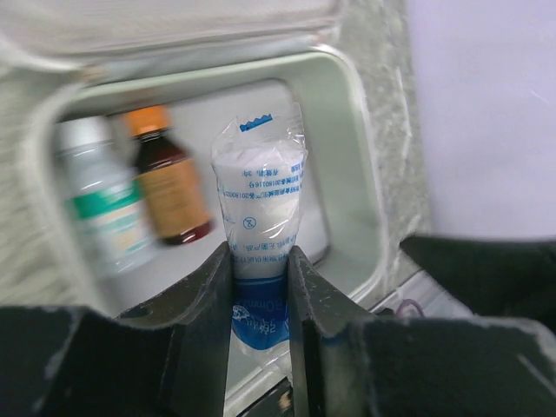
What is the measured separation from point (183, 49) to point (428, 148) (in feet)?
1.563

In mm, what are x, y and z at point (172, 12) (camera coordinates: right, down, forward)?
(-57, -108, 184)

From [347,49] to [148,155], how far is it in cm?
29.2

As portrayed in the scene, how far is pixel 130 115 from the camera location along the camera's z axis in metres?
0.228

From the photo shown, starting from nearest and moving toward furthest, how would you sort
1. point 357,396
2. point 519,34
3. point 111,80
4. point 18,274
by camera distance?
point 357,396, point 111,80, point 18,274, point 519,34

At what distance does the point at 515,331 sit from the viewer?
3.3 cm

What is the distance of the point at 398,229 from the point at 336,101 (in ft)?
0.847

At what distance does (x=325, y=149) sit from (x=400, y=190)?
20.2 cm

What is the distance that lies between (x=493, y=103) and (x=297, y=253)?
0.481 meters

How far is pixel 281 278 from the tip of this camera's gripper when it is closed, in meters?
0.022

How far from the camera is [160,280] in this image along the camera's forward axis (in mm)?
285

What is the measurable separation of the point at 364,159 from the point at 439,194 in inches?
12.82

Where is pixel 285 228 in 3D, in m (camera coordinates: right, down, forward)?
(0.003, 0.006, 0.124)

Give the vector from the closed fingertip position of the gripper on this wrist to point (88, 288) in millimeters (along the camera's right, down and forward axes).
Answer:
(-96, 25, 33)

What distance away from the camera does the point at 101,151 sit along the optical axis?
21.4cm

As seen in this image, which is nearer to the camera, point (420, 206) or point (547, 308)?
point (547, 308)

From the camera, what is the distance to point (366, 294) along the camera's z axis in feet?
1.067

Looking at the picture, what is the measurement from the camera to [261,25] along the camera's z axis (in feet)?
0.714

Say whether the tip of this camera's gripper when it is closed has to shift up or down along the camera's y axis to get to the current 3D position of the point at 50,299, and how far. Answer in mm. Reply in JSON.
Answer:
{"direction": "down", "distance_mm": 45}

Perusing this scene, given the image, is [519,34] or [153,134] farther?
[519,34]

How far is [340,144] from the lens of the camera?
1.086ft

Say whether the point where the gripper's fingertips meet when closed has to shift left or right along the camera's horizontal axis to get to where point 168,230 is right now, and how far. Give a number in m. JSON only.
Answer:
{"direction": "left", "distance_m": 0.072}

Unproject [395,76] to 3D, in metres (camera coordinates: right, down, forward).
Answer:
(0.166, -0.188, 0.472)

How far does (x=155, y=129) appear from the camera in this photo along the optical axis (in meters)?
0.235

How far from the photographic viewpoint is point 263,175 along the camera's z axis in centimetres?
11.6

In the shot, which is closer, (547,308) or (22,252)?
(547,308)

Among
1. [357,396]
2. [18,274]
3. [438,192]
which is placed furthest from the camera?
[438,192]
